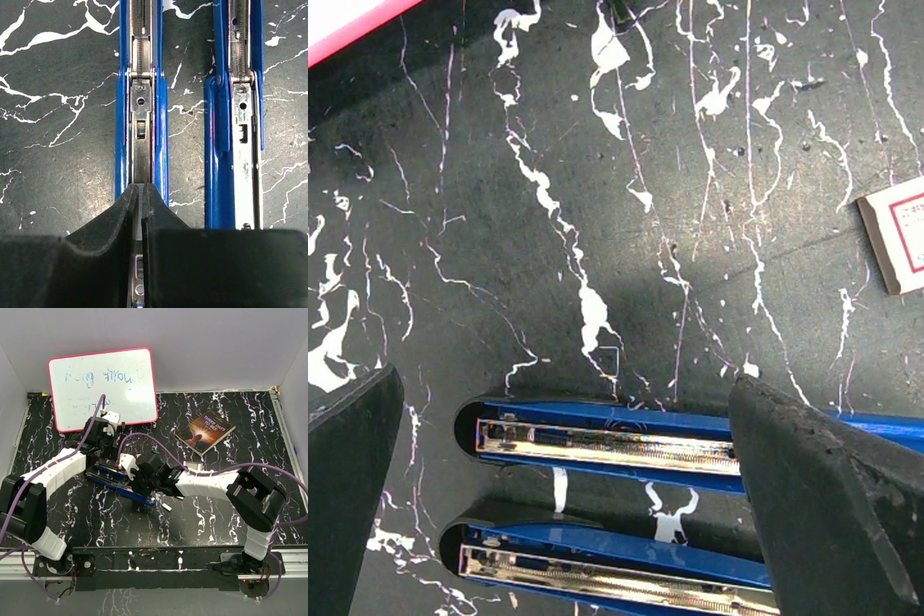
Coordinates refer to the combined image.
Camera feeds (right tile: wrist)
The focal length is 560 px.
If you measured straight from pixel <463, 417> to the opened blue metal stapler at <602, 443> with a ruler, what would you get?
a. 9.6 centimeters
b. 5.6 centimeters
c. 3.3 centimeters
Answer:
b
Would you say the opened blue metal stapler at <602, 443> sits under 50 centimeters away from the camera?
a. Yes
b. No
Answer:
a
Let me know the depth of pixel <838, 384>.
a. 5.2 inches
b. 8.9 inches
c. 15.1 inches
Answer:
b
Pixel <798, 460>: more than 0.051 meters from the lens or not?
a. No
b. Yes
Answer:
b
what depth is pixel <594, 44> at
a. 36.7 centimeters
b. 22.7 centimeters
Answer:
b
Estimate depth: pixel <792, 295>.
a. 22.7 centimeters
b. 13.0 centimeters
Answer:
a
